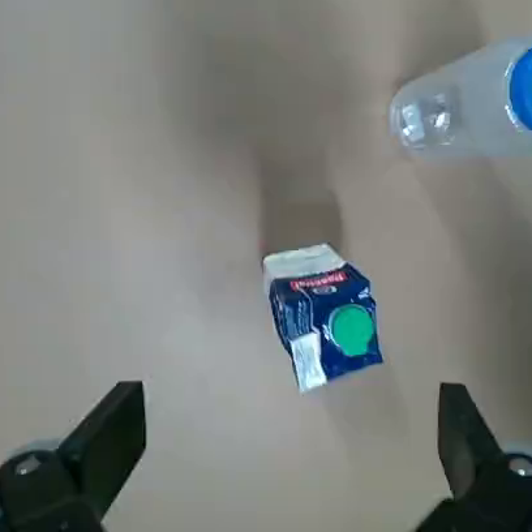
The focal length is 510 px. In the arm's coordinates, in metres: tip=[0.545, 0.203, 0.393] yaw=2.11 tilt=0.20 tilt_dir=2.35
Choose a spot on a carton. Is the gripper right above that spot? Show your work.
Carton: at (322, 321)
Spot straight below the gripper: (249, 245)
Offset right in the image: about 0.046 m
Offset up in the image: about -0.034 m
Image right, in the arm's axes = (cos(yaw), sin(yaw)) = (cos(2.11), sin(2.11)) = (-0.513, 0.858)
Image up, in the arm's axes = (-sin(yaw), cos(yaw)) = (-0.858, -0.513)
Move = offset right * image right + offset up * image up = 0.046 * (-0.513, 0.858) + (-0.034) * (-0.858, -0.513) = (0.006, 0.057) m
New position = tip + move = (0.545, 0.203) + (0.006, 0.057) = (0.551, 0.260) m
Distance to move = sqrt(0.006^2 + 0.057^2) = 0.057 m
Lined up (within 0.02 m)? 0.057 >= 0.02, so no
